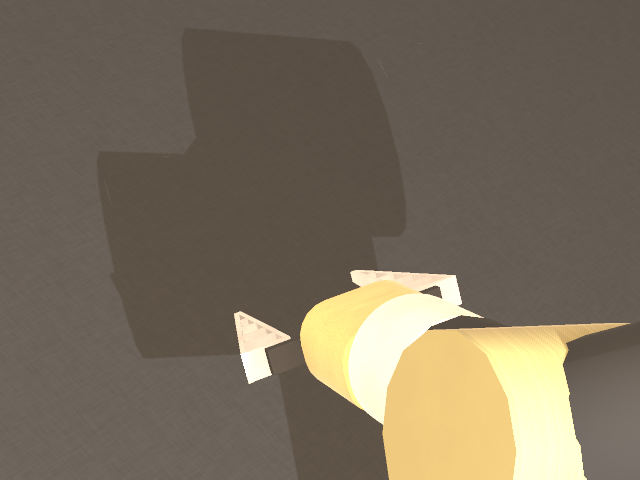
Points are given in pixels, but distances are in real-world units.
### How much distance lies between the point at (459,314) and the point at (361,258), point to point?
44.0 centimetres

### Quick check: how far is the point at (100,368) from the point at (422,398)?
38.8 centimetres

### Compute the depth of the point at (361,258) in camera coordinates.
108.1 centimetres

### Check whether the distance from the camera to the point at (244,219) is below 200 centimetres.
yes

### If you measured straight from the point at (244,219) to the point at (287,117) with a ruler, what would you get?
13.5 centimetres

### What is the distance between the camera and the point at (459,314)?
64.3 centimetres

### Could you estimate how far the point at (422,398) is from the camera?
56.8 centimetres

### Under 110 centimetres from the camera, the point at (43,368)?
yes

